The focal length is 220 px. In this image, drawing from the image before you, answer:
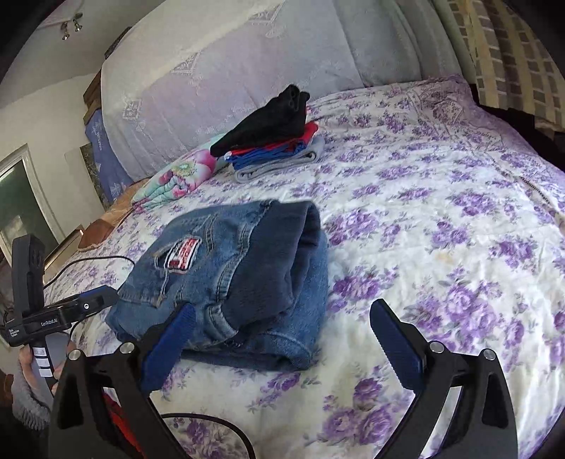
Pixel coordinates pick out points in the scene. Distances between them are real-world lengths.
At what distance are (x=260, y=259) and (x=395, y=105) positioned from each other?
684 mm

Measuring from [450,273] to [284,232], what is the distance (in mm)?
134

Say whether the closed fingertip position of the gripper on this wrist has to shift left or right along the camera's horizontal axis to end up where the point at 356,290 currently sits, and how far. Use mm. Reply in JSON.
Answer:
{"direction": "right", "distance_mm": 56}

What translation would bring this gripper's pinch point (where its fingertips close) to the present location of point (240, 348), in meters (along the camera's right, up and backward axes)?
(-0.031, -0.037, -0.004)

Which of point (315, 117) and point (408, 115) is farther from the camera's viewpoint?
point (315, 117)

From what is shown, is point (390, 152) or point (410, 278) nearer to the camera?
point (410, 278)

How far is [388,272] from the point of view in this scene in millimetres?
163

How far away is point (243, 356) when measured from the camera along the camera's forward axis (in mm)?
140

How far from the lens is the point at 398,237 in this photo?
193 millimetres

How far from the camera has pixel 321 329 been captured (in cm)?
14.8

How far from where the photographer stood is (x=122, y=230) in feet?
2.165

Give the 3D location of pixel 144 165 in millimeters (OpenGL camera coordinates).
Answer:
(-874, 471, -1105)

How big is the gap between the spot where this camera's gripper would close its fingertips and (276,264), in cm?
2.3

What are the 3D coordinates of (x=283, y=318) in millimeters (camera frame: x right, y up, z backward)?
(-1, -48, -129)

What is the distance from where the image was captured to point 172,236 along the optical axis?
21.1 centimetres

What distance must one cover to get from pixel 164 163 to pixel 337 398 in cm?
135.0

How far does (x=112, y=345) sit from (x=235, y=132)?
1.813 feet

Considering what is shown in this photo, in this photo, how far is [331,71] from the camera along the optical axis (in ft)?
2.011

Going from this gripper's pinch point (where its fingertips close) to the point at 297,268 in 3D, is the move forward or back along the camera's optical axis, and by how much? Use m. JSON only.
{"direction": "forward", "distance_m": 0.025}

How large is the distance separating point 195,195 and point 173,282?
0.541m

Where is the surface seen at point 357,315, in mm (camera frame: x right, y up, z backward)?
(53, -54, -144)

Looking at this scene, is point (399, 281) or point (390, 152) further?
point (390, 152)

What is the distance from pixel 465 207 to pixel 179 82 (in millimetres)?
1197

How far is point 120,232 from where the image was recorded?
65.5 cm

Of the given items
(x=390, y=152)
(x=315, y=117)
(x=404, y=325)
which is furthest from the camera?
(x=315, y=117)

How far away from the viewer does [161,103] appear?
2.769 ft

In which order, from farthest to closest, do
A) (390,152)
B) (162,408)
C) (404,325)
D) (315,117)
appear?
(315,117) > (390,152) > (162,408) > (404,325)
